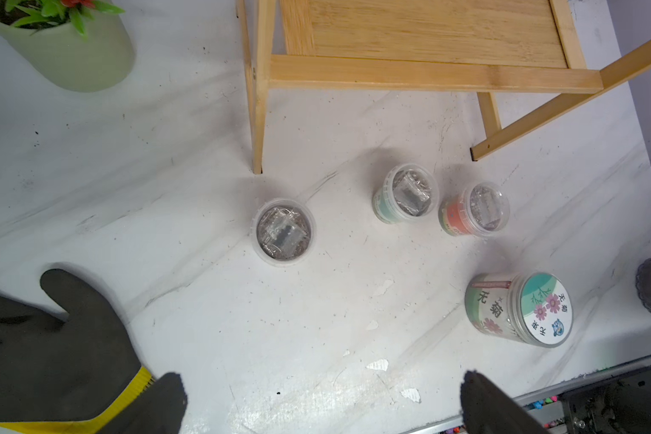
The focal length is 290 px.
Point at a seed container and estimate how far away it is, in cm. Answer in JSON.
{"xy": [519, 308], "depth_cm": 32.9}
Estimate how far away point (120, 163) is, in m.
0.33
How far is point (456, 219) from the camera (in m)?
0.38
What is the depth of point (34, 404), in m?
0.27
